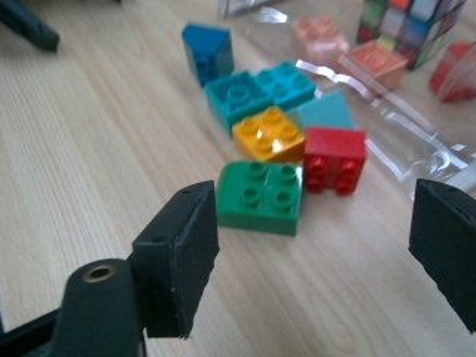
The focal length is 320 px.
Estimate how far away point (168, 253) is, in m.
0.064
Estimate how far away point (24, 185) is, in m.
0.182
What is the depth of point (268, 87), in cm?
20.7
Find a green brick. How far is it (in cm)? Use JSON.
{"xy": [261, 198], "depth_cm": 15.8}
